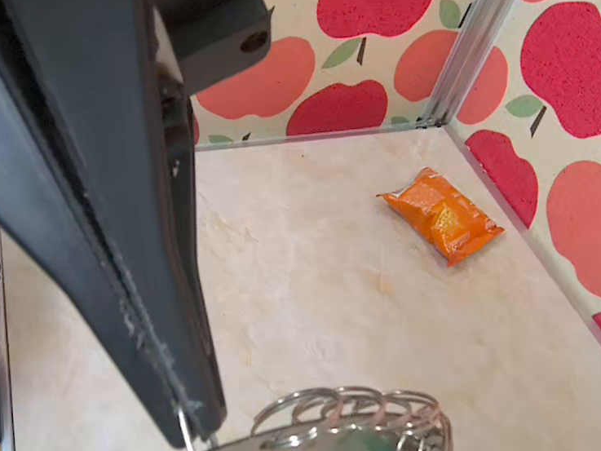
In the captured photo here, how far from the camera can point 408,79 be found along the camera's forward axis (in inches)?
37.70

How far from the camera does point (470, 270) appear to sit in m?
0.77

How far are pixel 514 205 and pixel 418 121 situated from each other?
0.23m

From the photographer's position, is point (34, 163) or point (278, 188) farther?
point (278, 188)

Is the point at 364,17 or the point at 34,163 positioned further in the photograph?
the point at 364,17

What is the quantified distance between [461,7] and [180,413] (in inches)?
35.53

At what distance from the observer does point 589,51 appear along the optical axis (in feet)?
2.53

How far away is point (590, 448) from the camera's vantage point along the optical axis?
0.64 m

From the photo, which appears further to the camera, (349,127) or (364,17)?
(349,127)

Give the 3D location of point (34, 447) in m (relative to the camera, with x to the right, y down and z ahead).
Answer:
(-0.253, 0.197, 0.484)

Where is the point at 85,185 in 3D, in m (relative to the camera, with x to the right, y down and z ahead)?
(-0.036, -0.006, 0.087)

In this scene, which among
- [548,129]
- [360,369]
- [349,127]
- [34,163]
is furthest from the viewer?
[349,127]

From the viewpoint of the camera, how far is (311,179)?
2.661ft

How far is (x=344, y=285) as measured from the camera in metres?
0.70

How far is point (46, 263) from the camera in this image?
3.44 inches

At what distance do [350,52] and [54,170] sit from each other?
2.686 ft

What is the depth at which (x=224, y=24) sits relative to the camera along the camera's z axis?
13.4 cm

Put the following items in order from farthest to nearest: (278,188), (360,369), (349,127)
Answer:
(349,127) > (278,188) > (360,369)

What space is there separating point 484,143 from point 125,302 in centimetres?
92.3

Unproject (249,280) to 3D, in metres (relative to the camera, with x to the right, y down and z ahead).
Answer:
(-0.066, 0.064, 0.669)

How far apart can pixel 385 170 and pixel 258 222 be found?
23.5cm

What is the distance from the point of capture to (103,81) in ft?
0.28

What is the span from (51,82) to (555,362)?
2.403 feet
